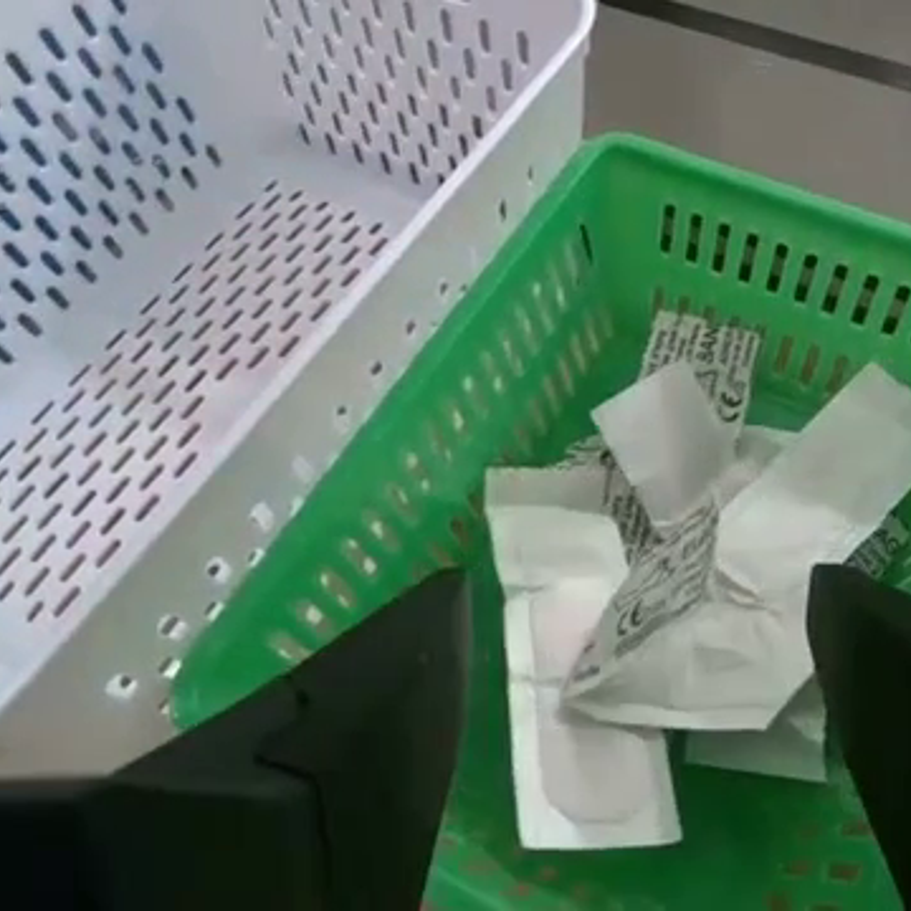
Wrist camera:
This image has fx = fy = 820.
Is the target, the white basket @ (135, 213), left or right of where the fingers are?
left
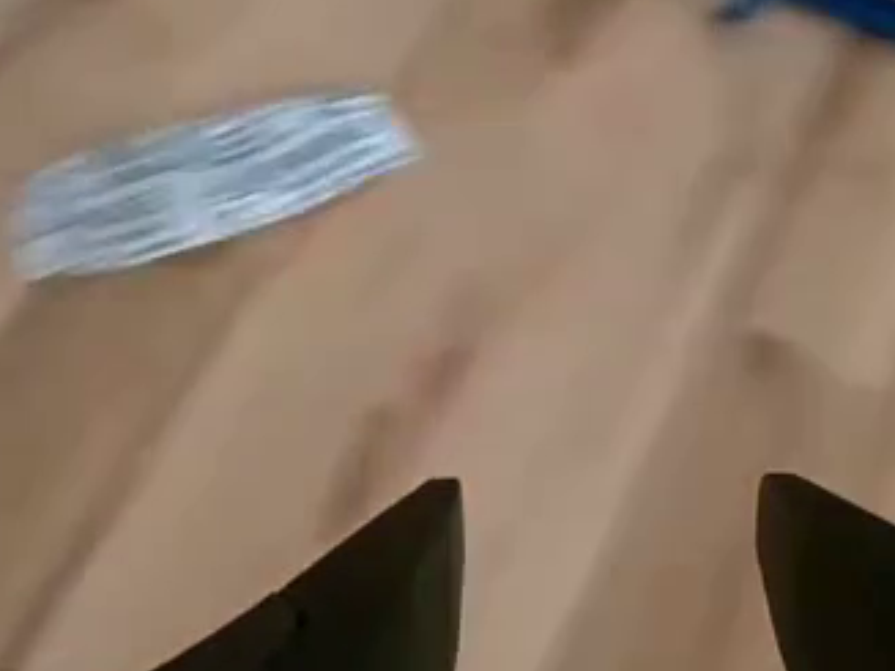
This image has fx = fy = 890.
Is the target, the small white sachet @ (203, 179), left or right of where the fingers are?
left
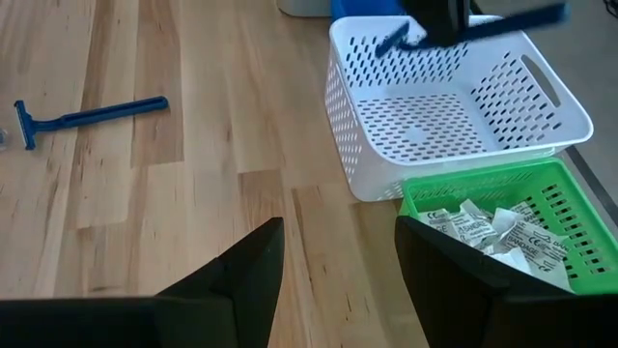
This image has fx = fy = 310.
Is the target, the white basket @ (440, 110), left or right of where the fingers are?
right
